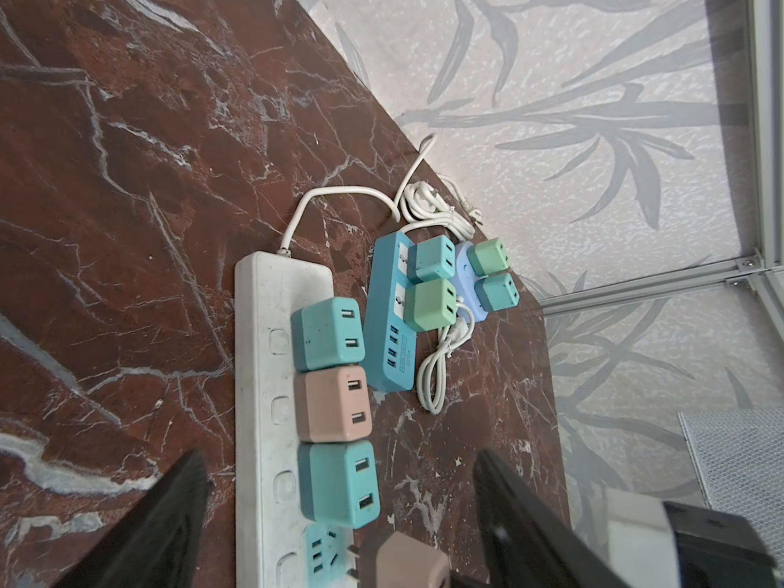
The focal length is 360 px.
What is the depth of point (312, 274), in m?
0.290
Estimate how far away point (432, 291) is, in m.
0.357
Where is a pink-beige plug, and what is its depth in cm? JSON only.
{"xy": [409, 559], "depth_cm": 19.1}
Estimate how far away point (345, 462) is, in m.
0.208
